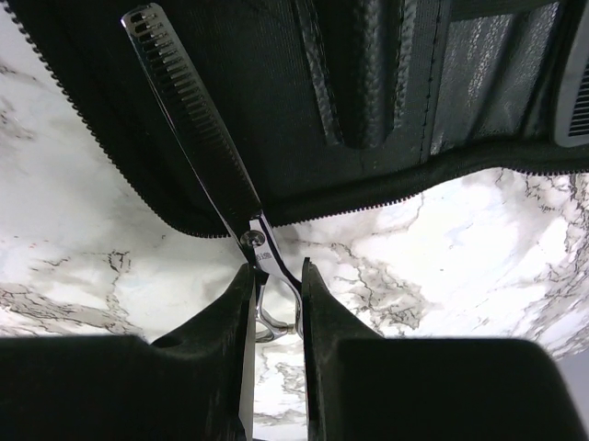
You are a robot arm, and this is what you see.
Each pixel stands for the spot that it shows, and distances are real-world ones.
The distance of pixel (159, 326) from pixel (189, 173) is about eleven centimetres.
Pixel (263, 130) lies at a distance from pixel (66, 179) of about six centimetres.
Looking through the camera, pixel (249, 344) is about nine centimetres away.
